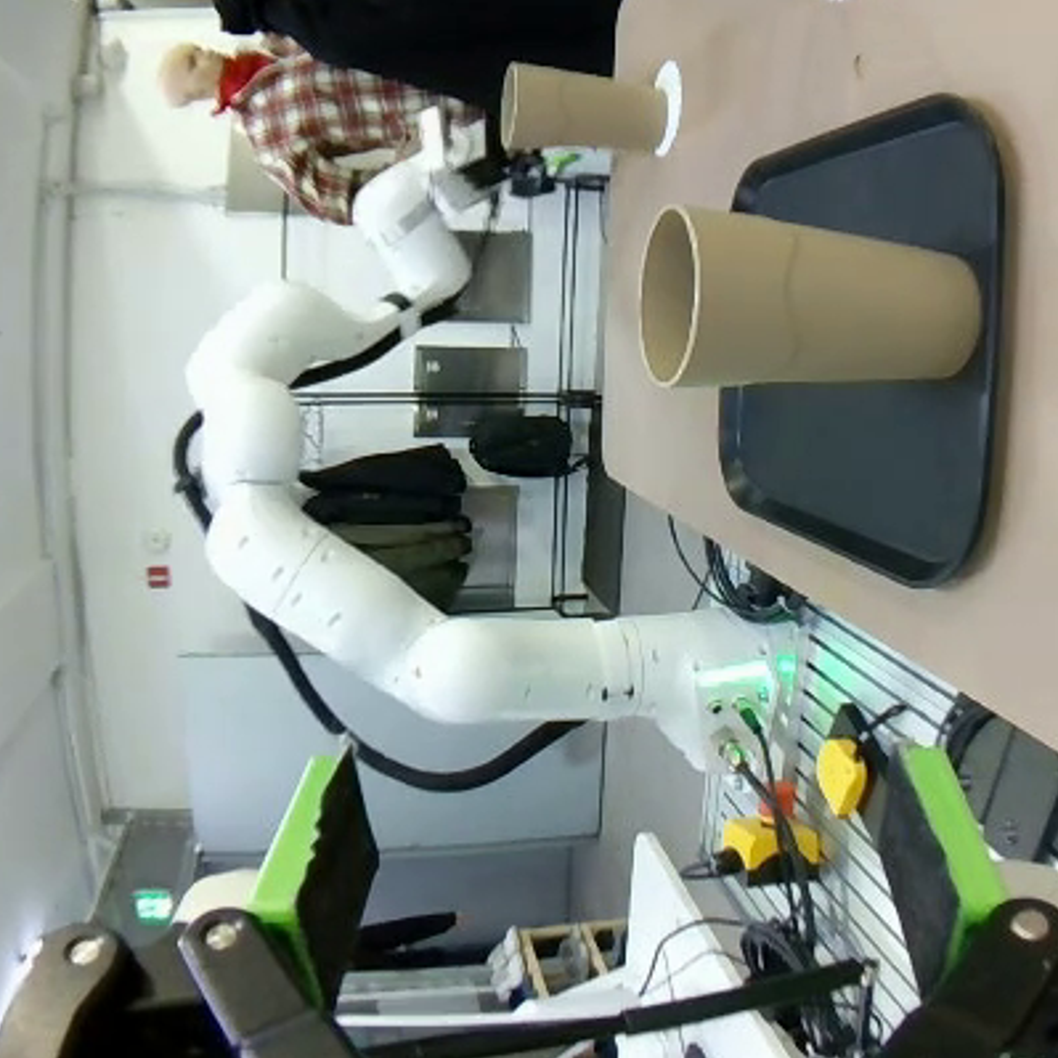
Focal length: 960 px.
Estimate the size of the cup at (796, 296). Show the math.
Actual size: about 17.3 cm
Edges: (640, 296), (979, 296)
Size in pixels = 979 - 640 = 339 px
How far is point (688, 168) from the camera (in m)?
0.862
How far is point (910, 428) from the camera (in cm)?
52.3
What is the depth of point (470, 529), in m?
4.320
